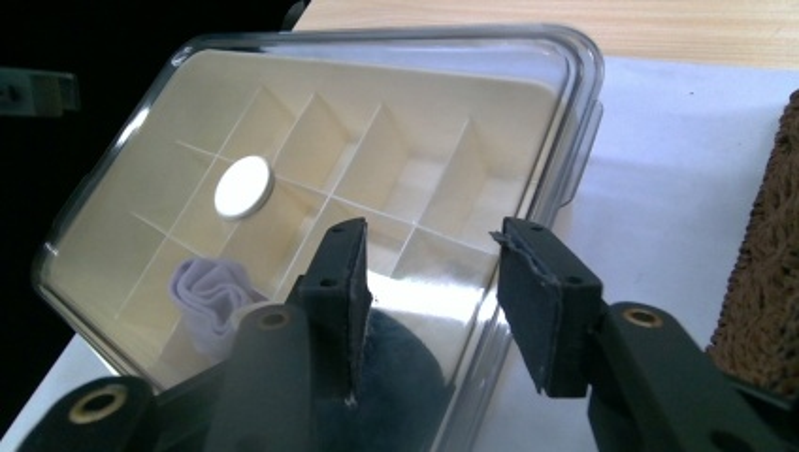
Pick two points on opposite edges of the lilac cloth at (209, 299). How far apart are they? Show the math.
Actual size ≈ 4.1 cm
Endpoints: (189, 331), (234, 262)
Size in the image = √((234 - 189)² + (331 - 262)²) = 82 px
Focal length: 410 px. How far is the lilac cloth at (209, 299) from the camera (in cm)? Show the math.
Distance from the camera = focal length · actual size / size in the image = 410 · 4.1 / 82 = 20.5 cm
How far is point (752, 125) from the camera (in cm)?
19.5
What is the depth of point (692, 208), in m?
0.191
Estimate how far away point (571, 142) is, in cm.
14.9
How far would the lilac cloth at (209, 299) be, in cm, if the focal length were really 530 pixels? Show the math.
Distance from the camera = focal length · actual size / size in the image = 530 · 4.1 / 82 = 26.5 cm
